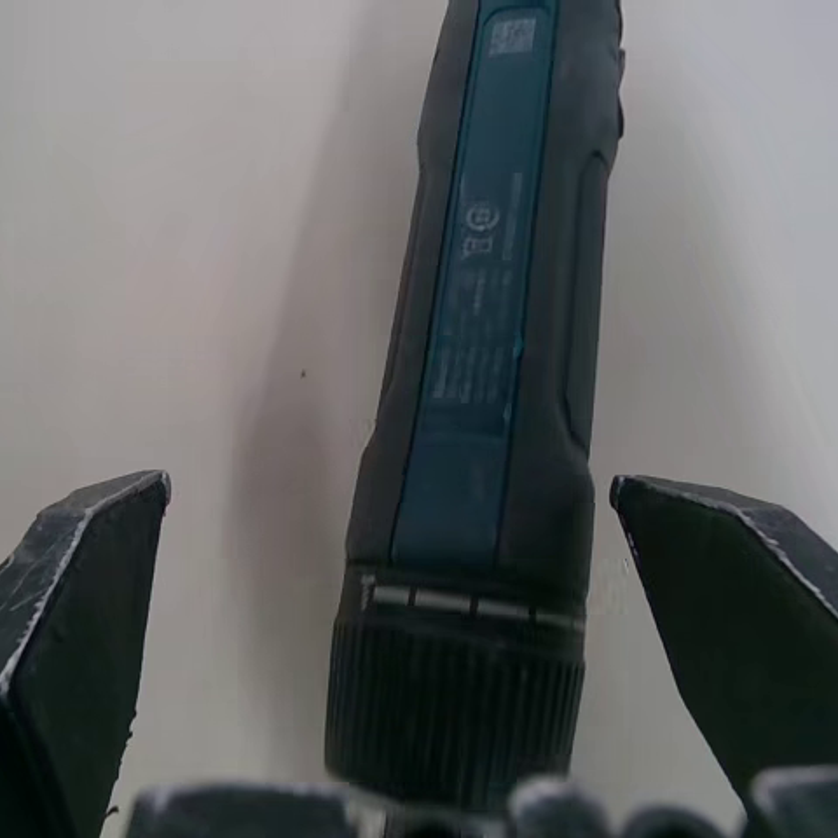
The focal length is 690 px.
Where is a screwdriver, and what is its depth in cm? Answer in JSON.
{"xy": [460, 627], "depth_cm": 8.6}
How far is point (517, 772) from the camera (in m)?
0.083
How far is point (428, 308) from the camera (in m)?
0.100
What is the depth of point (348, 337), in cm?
14.5
